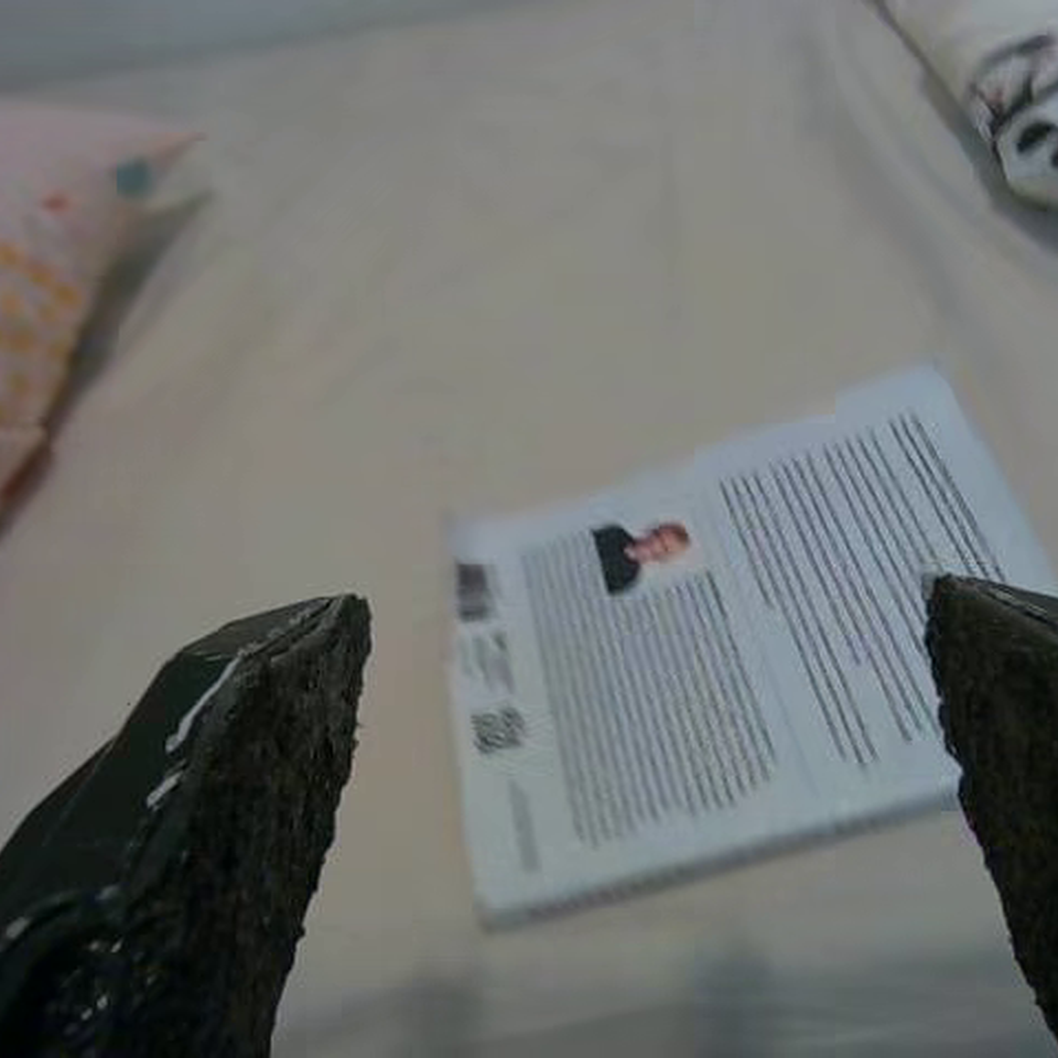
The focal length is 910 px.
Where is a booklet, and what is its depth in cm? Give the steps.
Position in the image: (693, 688)
Endpoints: (454, 719), (1042, 555)
Apparent span = sqrt((1042 - 454)^2 + (719 - 555)^2) = 610 px
Actual span: about 19.4 cm
Distance from the camera = focal length * actual span / apparent span = 910 * 19.4 / 610 = 28.9 cm
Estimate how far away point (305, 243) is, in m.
0.60
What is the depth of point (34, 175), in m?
0.52
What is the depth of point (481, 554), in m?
0.34
